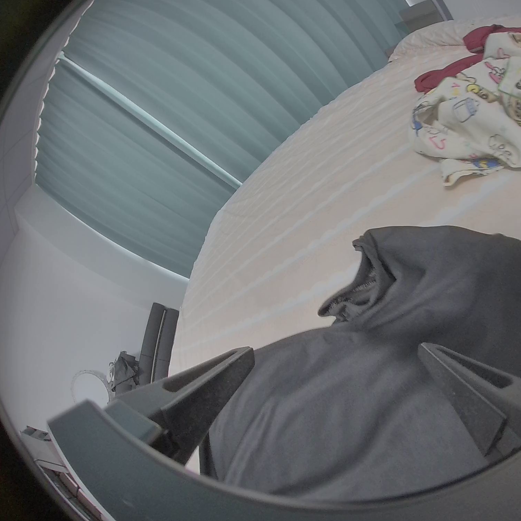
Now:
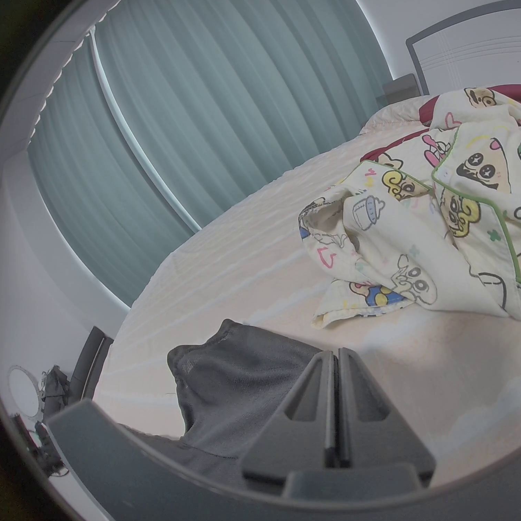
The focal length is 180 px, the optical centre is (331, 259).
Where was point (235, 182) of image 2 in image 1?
[267, 131]
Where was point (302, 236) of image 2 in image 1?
[417, 128]
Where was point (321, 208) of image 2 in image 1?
[426, 109]
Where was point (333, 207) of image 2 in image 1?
[430, 110]
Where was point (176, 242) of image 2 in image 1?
[220, 201]
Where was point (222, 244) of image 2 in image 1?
[288, 177]
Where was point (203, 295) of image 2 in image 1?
[295, 214]
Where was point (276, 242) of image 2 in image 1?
[361, 155]
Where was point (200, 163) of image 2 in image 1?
[227, 120]
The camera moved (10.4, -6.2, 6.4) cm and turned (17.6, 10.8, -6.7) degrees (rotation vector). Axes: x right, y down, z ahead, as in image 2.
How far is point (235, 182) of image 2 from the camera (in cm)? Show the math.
Match in image 1: (267, 131)
Lens distortion: too large to triangulate
Depth by eye ≈ 109.0 cm
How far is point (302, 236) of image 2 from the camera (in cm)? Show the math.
Match in image 1: (417, 128)
Lens distortion: too large to triangulate
Depth by eye ≈ 16.0 cm
